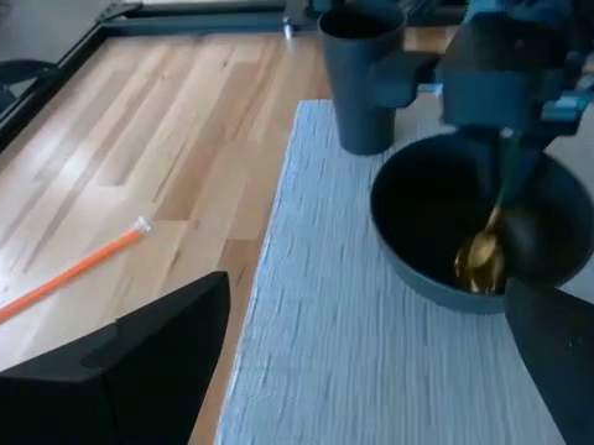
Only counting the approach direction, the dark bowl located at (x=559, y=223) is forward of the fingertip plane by 17.5 centimeters.
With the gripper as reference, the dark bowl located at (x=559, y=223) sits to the right.
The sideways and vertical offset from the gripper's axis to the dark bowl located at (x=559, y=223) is 14.8 centimeters right and 4.1 centimeters down.
